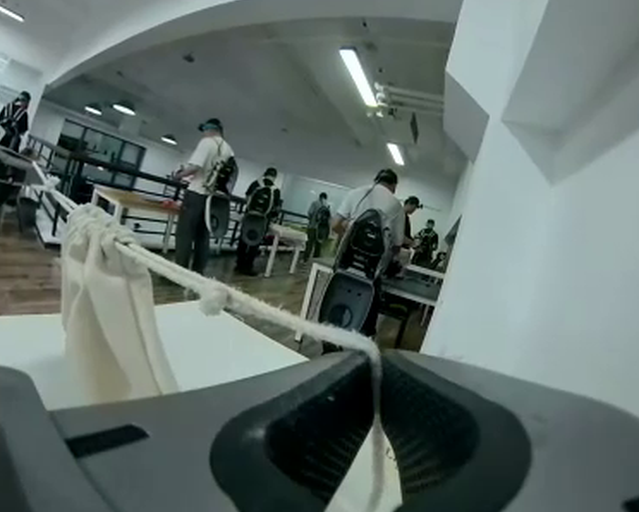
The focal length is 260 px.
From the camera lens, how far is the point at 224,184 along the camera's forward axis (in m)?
2.829

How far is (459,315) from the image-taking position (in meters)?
0.570

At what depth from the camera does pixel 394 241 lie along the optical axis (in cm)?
177.9

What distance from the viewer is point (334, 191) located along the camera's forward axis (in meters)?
5.262

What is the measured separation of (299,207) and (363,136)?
2.017 m

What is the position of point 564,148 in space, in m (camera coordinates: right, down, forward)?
(0.573, -0.246, 0.411)

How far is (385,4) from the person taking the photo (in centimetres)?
87.6

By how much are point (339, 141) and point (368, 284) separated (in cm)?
440.4

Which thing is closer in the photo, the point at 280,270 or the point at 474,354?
the point at 474,354

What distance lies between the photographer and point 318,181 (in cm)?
541.9

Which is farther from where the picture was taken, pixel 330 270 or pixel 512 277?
pixel 330 270

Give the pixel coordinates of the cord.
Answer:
(260, 308)

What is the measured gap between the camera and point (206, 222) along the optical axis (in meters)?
2.838

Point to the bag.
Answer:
[100,304]

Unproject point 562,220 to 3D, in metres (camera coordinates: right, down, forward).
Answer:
(0.500, -0.060, 0.391)

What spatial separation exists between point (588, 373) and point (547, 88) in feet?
1.746

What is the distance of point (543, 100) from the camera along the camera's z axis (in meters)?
0.366

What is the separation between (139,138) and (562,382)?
7.333 m

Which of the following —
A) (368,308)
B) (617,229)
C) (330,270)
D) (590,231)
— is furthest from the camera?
(330,270)
